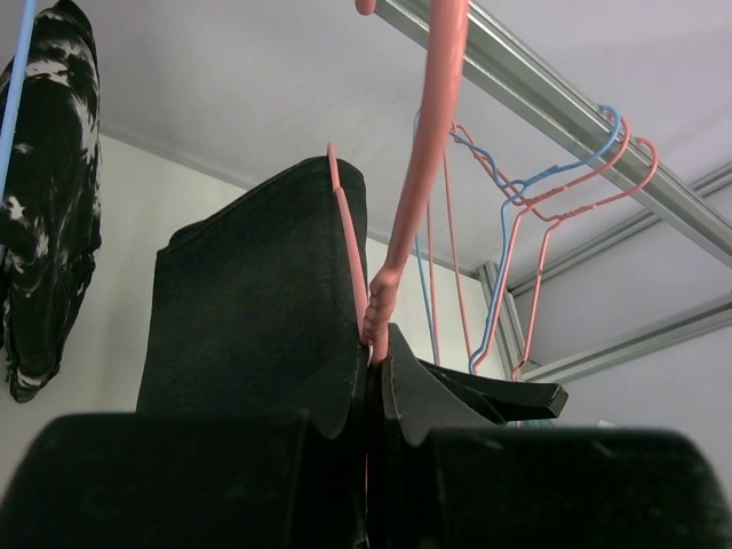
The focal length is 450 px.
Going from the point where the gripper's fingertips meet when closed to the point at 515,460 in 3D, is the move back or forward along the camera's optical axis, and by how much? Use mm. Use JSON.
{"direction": "back", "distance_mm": 118}

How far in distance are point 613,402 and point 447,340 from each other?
36.5 centimetres

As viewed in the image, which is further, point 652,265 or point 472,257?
point 472,257

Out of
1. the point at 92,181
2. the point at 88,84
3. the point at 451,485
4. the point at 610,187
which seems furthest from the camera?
the point at 610,187

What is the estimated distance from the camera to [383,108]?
0.679m

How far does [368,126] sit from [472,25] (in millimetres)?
467

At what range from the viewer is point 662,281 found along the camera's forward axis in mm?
882

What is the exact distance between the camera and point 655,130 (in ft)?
2.389

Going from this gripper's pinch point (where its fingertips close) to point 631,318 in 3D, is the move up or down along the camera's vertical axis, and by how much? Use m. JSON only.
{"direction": "down", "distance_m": 0.070}

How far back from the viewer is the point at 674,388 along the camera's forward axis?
0.822 metres

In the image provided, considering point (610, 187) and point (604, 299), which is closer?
point (610, 187)

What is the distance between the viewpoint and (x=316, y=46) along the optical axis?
1.926ft

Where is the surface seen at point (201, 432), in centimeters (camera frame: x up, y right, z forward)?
(-1.2, -1.3, 3.3)

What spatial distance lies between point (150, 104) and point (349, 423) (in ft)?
2.306

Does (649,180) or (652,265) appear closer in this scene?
(649,180)

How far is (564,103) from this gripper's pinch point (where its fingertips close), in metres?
0.248

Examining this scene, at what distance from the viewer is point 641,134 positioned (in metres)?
0.731

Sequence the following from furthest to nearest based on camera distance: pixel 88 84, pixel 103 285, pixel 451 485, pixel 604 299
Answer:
pixel 604 299 > pixel 103 285 > pixel 88 84 > pixel 451 485

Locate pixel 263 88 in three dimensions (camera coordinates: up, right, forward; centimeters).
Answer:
(26.6, -15.5, 63.4)

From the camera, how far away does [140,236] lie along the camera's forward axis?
60.5cm

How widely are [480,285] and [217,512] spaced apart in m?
1.074

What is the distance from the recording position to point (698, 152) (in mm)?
778

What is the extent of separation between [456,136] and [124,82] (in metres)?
0.481

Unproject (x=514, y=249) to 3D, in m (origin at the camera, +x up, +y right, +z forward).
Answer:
(0.059, 0.331, 1.038)

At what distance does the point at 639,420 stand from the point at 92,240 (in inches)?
37.69

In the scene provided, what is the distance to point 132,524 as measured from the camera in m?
0.029

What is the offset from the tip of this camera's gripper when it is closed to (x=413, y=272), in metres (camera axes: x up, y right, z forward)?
(0.024, 0.085, 0.780)
